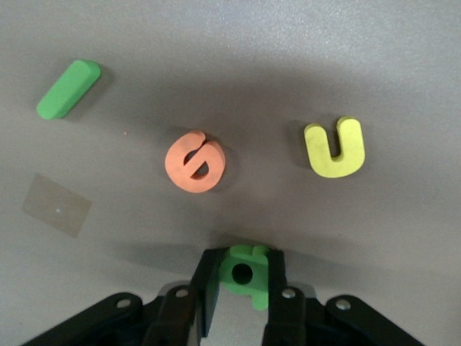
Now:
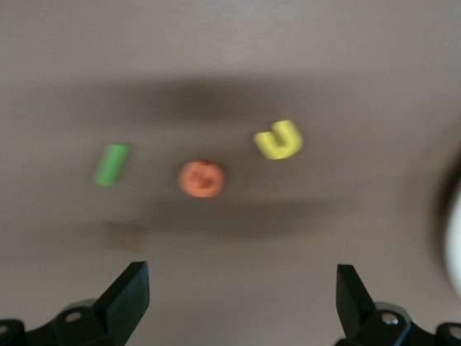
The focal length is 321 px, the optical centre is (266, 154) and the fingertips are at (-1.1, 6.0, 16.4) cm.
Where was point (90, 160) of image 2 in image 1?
[44, 76]
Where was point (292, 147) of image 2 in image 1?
[349, 165]
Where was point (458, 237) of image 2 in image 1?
out of view
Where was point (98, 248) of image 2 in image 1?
[13, 208]
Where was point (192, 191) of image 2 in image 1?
[172, 175]
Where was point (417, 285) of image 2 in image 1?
out of view
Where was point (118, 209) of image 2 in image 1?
[58, 161]
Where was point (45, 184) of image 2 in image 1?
out of view
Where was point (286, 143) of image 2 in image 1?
[341, 156]
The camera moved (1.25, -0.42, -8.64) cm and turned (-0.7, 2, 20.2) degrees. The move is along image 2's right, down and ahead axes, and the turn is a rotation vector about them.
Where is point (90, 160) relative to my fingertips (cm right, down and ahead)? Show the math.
Match in image 1: (44, 76)
Lens distortion: small
Without the rotation = (44, 76) rotated by (0.7, -2, -20.2) degrees = (12, 156)
Shift in x = 12 - 90 = -78 px
Pixels from centre = 12 - 266 = -254 px
Depth = (focal length · move right - pixels from centre · move ahead) / shift = (321 · 1.25 - (-254) · (-8.64)) / (-78) = (401.25 - 2194.56) / (-78) = -1793.31 / (-78) = 23.0 cm
Right of the camera = (x - centre x) · depth / focal length = (90 - 266) · 23.0 / 321 = -12.6 cm
Down from the camera = (y - centre y) · depth / focal length = (160 - 154) · 23.0 / 321 = 0.4 cm
From the fingertips = (right, down, depth) - fingertips = (-12.6, 0.4, 23.0) - (-1.1, 6.0, 16.4) = (-11.5, -5.6, 6.6) cm
If I closed now, would that point be between the fingertips? no
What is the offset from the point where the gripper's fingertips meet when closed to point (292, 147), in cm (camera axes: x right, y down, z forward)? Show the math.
Match in image 1: (349, 165)
Lens distortion: small
Without the rotation = (349, 165) rotated by (0.7, -2, -20.2) degrees = (335, 134)
Shift in x = 335 - 292 = 43 px
Pixels from centre = 335 - 266 = 69 px
Depth = (focal length · move right - pixels from centre · move ahead) / shift = (321 · 1.25 - 69 · (-8.64)) / 43 = (401.25 - (-596.16)) / 43 = 997.41 / 43 = 23.2 cm
Right of the camera = (x - centre x) · depth / focal length = (292 - 266) · 23.2 / 321 = 1.9 cm
Down from the camera = (y - centre y) · depth / focal length = (147 - 154) · 23.2 / 321 = -0.5 cm
From the fingertips = (right, down, depth) - fingertips = (1.9, -0.5, 23.2) - (-1.1, 6.0, 16.4) = (3.0, -6.5, 6.8) cm
If I closed now, would that point be between the fingertips? no
